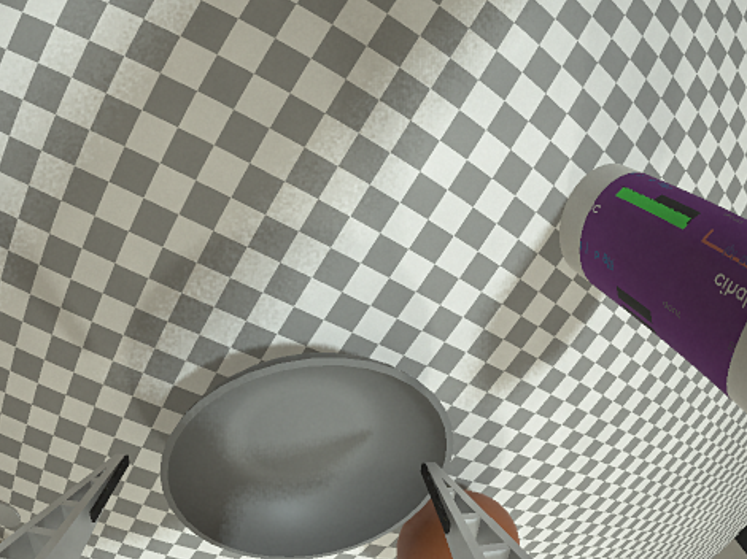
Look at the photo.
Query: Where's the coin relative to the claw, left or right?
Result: left
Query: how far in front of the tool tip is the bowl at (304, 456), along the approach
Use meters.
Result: 0.043
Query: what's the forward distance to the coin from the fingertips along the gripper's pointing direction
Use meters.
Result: 0.032
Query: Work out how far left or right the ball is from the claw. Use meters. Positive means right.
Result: 0.073
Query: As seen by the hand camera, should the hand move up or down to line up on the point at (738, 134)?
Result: up
